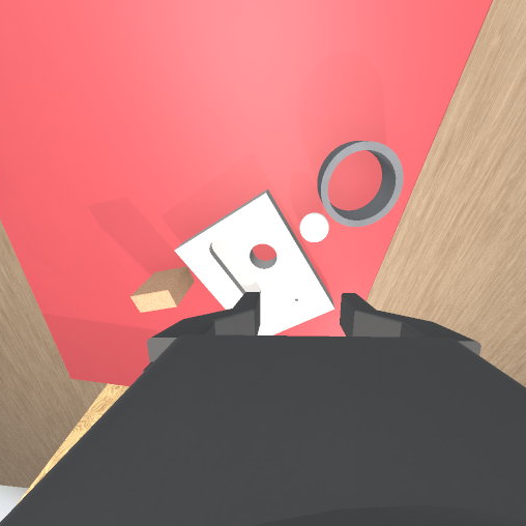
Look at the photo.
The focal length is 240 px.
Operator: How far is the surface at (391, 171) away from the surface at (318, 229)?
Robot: About 0.10 meters
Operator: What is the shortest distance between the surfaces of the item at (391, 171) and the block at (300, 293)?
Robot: About 0.06 meters
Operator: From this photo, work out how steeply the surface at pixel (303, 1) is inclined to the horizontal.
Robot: About 0 deg
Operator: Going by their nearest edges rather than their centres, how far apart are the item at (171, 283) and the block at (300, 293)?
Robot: About 0.02 meters
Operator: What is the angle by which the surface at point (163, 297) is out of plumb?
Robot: About 89 deg
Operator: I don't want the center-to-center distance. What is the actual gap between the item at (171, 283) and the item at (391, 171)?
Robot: About 0.23 meters
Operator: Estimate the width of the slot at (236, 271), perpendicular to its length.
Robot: About 0.03 meters
